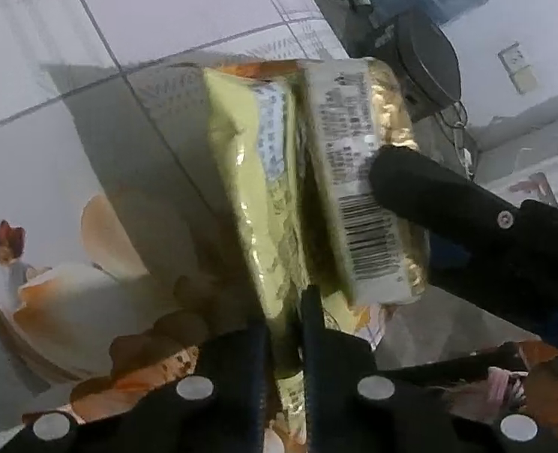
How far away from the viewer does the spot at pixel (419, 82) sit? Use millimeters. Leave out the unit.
1044
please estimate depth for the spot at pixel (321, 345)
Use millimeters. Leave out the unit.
95
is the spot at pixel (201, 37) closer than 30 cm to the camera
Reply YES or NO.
YES.
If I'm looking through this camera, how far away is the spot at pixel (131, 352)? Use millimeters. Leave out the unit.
111
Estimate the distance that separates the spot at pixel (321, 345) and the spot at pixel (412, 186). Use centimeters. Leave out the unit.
5.1
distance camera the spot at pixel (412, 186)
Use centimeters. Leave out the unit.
12.0
